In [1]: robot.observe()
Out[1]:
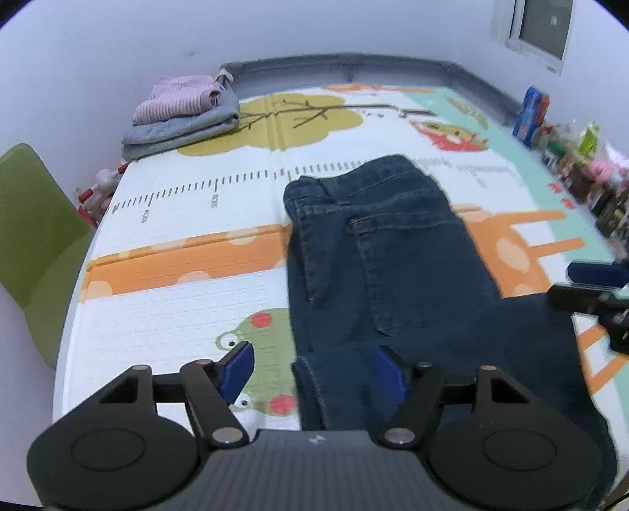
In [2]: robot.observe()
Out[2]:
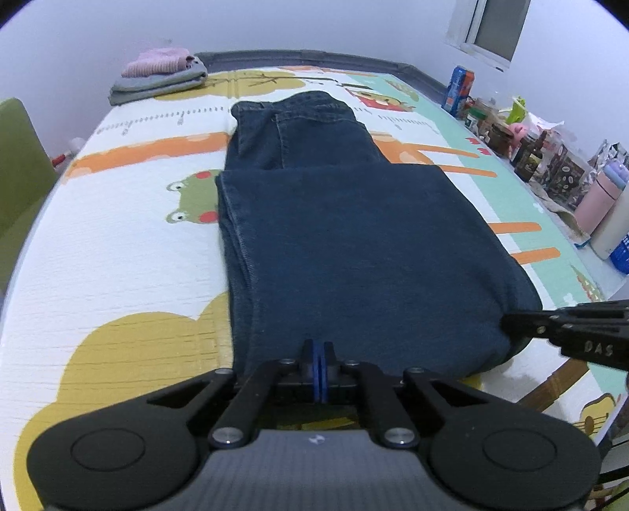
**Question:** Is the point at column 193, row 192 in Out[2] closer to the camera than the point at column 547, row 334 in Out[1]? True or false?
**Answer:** False.

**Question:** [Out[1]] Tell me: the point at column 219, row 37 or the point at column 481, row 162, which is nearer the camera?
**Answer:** The point at column 481, row 162.

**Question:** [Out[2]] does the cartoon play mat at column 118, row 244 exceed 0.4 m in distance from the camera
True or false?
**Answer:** False.

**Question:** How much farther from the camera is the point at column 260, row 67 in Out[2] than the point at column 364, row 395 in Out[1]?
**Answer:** 1.338 m.

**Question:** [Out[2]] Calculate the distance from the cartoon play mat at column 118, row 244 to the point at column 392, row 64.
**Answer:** Approximately 2.195 m.

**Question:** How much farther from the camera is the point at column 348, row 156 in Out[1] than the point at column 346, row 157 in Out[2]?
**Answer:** 0.107 m.

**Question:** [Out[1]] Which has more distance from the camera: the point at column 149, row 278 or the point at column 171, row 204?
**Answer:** The point at column 171, row 204.

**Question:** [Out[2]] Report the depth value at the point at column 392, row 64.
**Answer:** Approximately 1.674 m.

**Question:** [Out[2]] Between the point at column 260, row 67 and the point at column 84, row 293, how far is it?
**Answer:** Approximately 1.908 m.

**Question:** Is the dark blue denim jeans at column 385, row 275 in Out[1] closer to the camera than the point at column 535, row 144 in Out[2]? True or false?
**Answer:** True.

